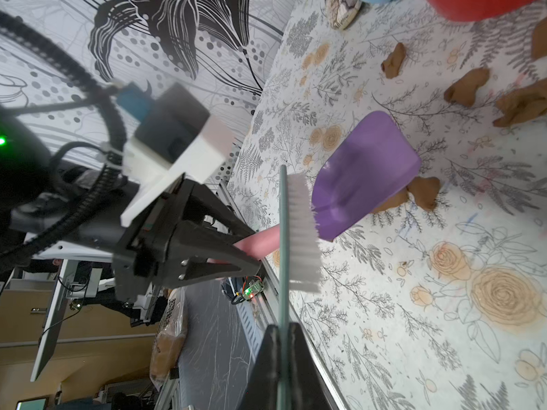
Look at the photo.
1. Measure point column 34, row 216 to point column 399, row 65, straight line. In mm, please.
372
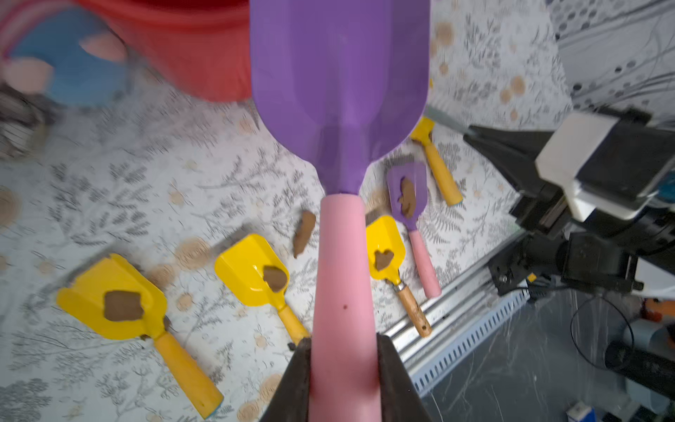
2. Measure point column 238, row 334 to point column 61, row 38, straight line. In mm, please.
323
